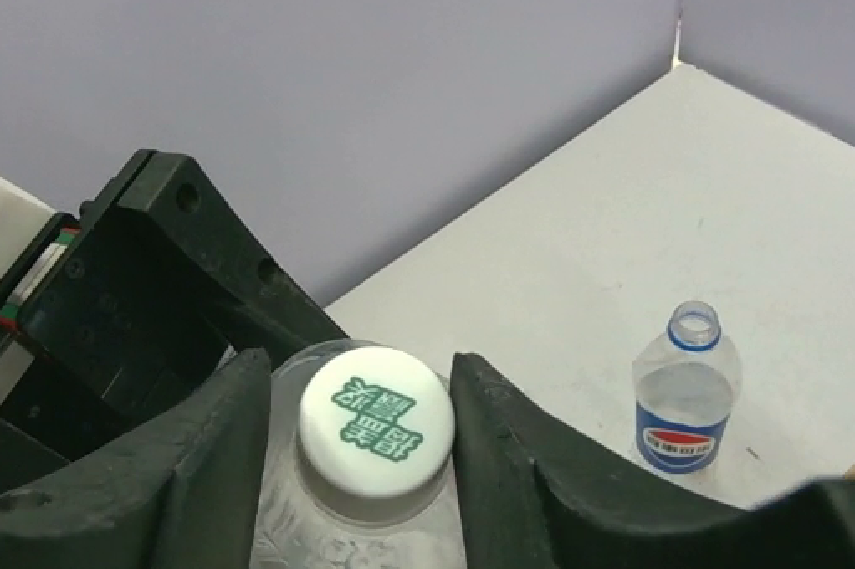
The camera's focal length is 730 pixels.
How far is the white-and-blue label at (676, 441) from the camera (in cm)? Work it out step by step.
True size ≈ 5.6 cm
Endpoints: (637, 435), (717, 449)
Size in pixels = √((717 - 637)² + (449 - 435)²) = 81 px
Depth = focal length · true size / size in pixels = 730 · 5.6 / 81 = 50.5 cm
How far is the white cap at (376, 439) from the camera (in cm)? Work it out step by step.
True size ≈ 2.8 cm
Endpoints: (376, 347), (376, 499)
Size in pixels = 499 - 347 = 152 px
Depth = focal length · true size / size in pixels = 730 · 2.8 / 152 = 13.4 cm
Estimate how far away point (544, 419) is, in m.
0.103
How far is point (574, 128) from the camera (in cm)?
88.6
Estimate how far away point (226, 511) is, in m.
0.096
